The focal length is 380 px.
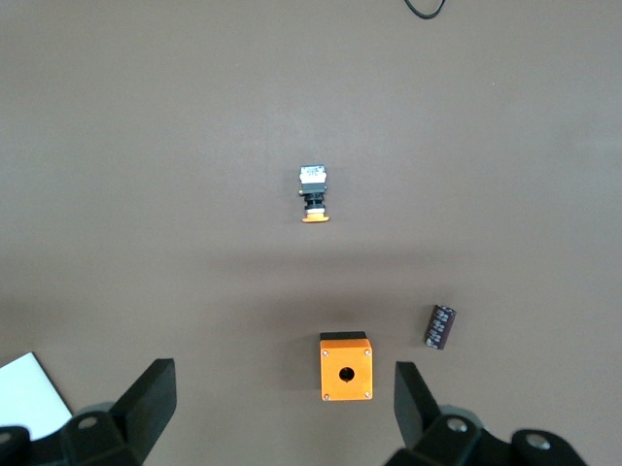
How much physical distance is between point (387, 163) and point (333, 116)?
0.105 m

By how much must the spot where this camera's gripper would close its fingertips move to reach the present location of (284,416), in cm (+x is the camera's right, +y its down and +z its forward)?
(-3.6, 23.3, 43.9)

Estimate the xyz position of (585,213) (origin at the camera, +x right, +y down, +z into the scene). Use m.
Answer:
(0.414, -0.033, 0.567)

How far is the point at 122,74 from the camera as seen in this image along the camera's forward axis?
540mm

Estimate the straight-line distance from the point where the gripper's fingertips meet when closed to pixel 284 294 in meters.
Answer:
0.418

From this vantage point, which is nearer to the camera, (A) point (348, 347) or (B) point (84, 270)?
(A) point (348, 347)

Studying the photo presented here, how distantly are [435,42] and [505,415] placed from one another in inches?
23.21

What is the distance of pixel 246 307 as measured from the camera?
1.907 ft

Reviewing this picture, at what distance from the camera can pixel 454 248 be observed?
572 mm

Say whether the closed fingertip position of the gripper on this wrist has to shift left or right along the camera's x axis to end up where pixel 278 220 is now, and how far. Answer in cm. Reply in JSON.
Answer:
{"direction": "left", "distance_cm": 4.2}

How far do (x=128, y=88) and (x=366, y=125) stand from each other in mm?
351

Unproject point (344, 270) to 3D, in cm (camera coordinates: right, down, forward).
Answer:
(4.7, 5.5, 57.5)

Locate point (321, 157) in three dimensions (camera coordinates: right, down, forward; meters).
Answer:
(0.011, -0.113, 0.556)

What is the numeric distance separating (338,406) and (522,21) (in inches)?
25.19

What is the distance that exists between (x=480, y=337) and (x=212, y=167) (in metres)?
0.489

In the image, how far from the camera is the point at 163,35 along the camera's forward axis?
53.4 cm

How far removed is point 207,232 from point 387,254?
10.80 inches

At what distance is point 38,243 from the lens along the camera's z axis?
569 mm

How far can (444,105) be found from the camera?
0.547 metres

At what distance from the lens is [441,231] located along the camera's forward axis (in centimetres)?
56.9

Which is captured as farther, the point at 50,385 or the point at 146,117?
the point at 50,385

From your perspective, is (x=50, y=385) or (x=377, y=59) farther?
(x=50, y=385)

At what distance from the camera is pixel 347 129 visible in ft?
1.807

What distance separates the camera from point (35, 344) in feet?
1.929

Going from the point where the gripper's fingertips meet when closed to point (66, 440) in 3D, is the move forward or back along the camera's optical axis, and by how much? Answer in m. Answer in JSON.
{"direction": "back", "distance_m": 0.064}
